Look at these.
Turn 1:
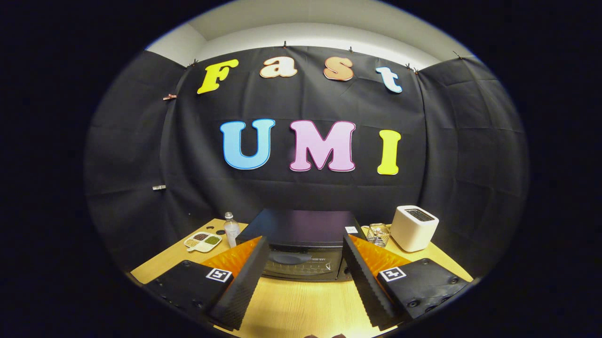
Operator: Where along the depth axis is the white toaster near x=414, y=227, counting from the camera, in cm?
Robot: 41.2 cm
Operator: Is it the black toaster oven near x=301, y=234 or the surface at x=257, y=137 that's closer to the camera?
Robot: the black toaster oven near x=301, y=234
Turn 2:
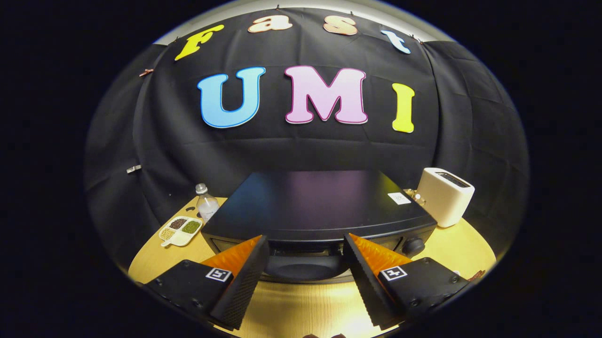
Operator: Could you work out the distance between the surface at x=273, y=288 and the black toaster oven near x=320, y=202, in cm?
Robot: 22.7 cm
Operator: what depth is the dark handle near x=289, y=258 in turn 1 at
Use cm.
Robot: 28.8 cm
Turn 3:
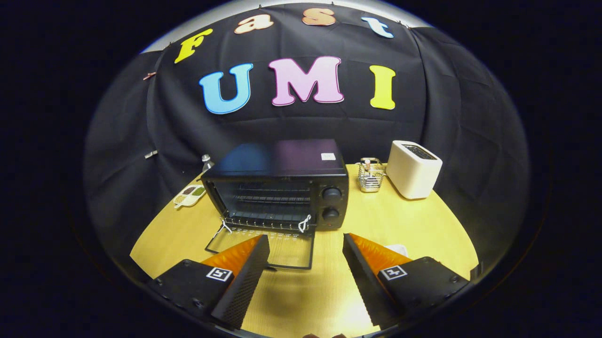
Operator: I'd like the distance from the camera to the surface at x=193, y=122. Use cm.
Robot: 64.3 cm
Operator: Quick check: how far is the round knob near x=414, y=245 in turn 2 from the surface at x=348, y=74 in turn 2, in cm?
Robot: 72.1 cm
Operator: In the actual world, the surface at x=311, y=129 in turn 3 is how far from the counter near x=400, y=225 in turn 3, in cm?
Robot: 62.1 cm
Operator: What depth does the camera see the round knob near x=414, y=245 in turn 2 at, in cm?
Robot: 14.8 cm
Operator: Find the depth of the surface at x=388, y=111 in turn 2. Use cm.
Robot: 59.5 cm
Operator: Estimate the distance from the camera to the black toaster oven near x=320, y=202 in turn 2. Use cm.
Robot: 21.8 cm
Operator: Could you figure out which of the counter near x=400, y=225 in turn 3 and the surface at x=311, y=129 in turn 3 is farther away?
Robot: the surface at x=311, y=129 in turn 3
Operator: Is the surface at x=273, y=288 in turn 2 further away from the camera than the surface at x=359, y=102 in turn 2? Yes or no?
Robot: no
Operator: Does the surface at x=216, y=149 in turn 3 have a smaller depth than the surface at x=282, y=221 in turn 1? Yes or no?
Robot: no
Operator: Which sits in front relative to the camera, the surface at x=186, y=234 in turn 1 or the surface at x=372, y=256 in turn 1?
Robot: the surface at x=372, y=256 in turn 1
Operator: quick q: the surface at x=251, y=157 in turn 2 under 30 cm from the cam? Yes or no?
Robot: no
